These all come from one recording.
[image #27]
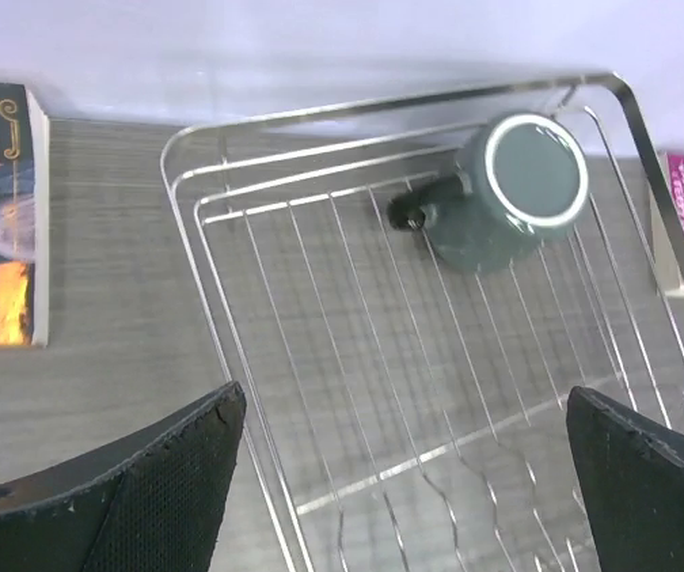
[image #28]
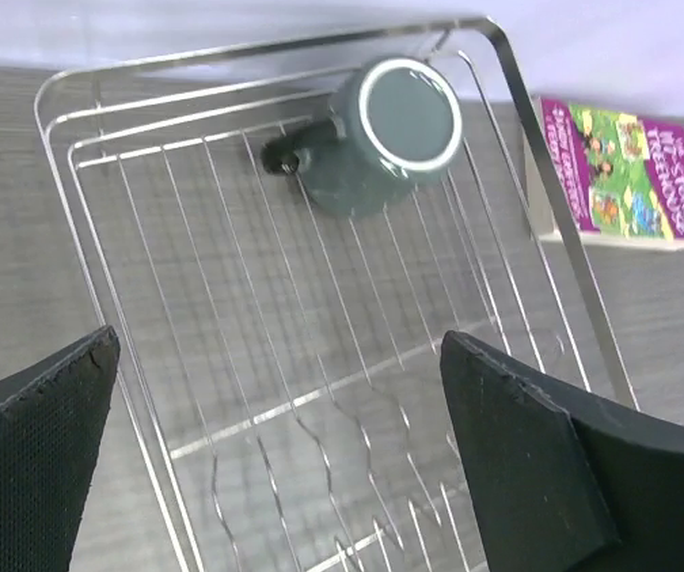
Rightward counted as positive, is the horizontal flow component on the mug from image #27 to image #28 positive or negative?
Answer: negative
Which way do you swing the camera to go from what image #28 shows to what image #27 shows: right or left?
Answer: left
